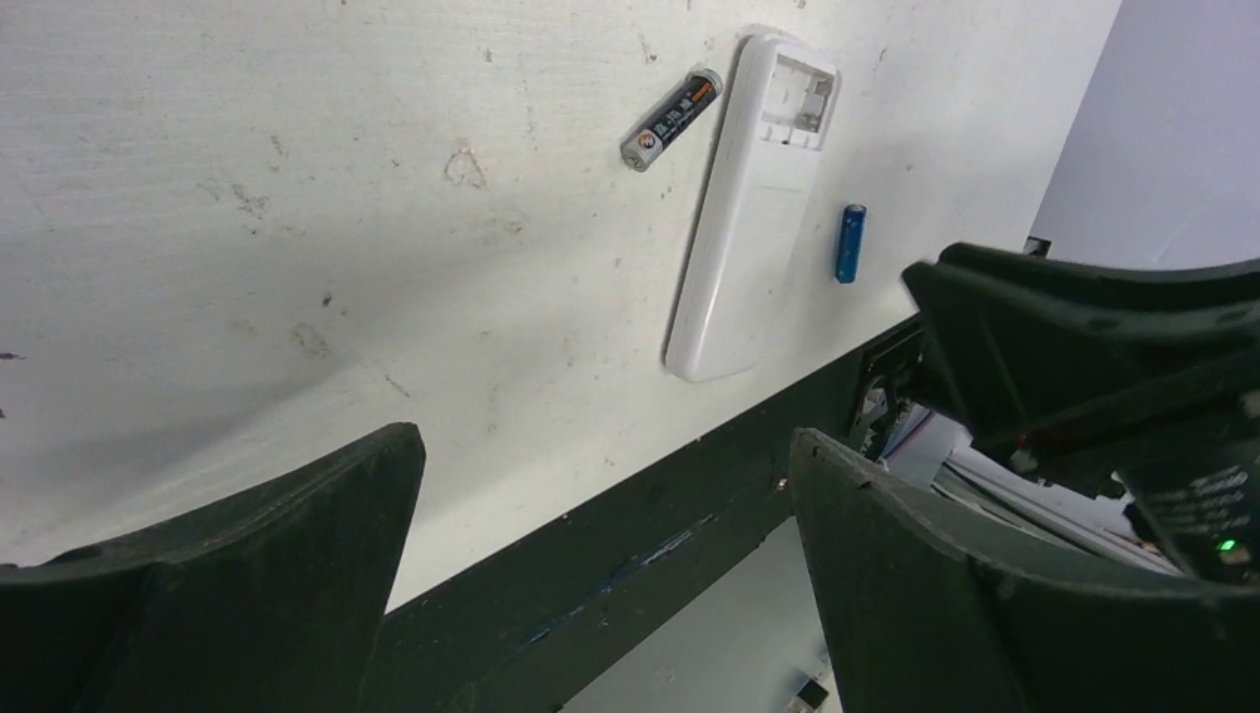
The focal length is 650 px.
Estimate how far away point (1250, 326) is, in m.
0.184
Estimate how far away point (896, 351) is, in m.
0.466
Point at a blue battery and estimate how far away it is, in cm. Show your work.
Pixel: (855, 214)
Edges: (843, 283), (855, 203)
Size in the image = sqrt((855 - 843)^2 + (283 - 203)^2) = 81 px
Actual size ≈ 4.4 cm
Depth = focal length * actual size / size in the image = 650 * 4.4 / 81 = 35.3 cm
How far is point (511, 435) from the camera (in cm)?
22.5
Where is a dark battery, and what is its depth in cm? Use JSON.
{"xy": [697, 92], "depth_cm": 20.9}
